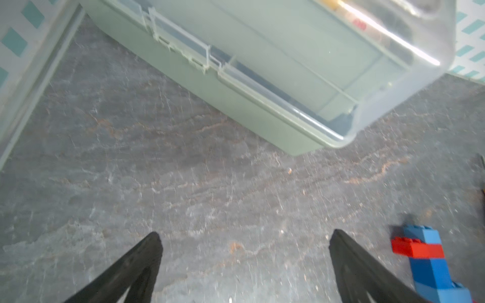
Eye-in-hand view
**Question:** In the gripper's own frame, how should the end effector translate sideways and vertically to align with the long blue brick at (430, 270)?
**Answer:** 0.29 metres to the right, 0.20 metres down

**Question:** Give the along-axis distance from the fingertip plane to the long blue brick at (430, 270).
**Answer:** 0.09 metres

